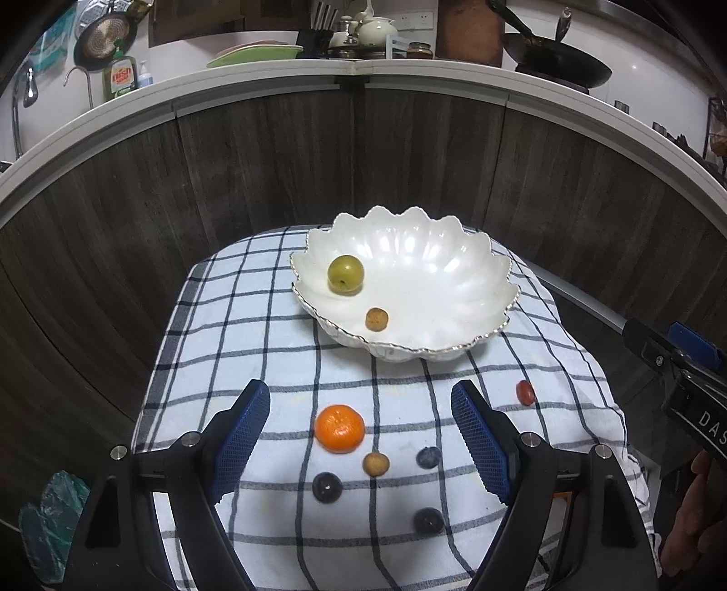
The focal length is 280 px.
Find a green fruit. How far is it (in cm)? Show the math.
Location: (346, 275)
Edge pixels: (346, 255), (346, 296)
Apparent size = 296 - 255 = 41 px
Actual size: about 5.5 cm
Distance = focal length * actual size / apparent size = 280 * 5.5 / 41 = 37.6 cm
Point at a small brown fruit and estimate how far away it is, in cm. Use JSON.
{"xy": [376, 319], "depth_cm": 32.1}
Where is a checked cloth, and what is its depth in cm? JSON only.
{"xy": [255, 328], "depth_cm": 34.1}
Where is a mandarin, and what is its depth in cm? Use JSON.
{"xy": [340, 428], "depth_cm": 22.1}
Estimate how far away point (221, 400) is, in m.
0.27
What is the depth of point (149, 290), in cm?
43.0
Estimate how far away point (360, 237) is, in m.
0.42
